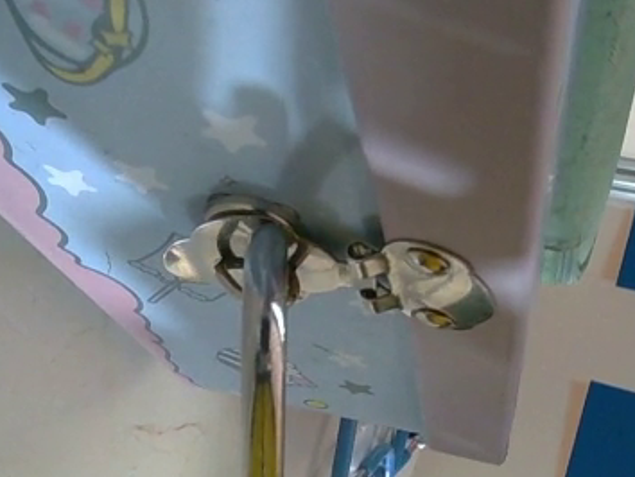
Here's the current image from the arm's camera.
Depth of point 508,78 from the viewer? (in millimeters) 63 millimeters
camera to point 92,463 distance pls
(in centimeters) 15.7 centimeters
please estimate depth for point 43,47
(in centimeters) 7.8 centimeters
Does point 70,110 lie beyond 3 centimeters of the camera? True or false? True
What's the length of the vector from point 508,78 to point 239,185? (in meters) 0.037 meters
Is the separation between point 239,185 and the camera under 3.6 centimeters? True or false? False
